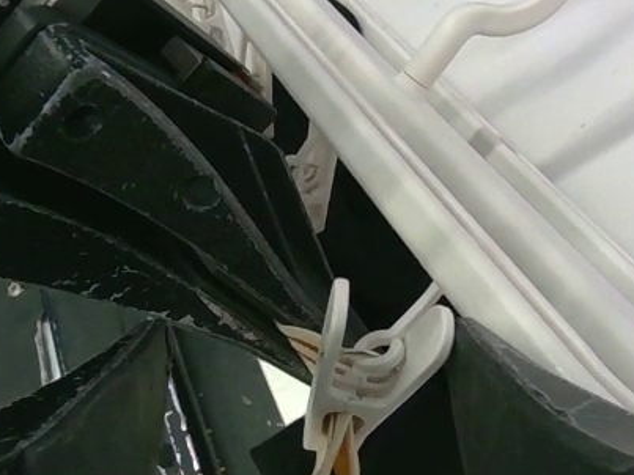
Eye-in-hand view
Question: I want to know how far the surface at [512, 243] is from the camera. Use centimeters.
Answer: Around 18.8 centimeters.

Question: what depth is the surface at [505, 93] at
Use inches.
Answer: Around 13.6 inches.

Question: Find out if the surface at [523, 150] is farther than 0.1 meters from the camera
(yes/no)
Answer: Yes.

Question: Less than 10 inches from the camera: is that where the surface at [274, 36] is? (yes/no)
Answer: Yes.

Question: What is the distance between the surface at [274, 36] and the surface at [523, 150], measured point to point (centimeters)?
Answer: Around 16.8 centimeters.

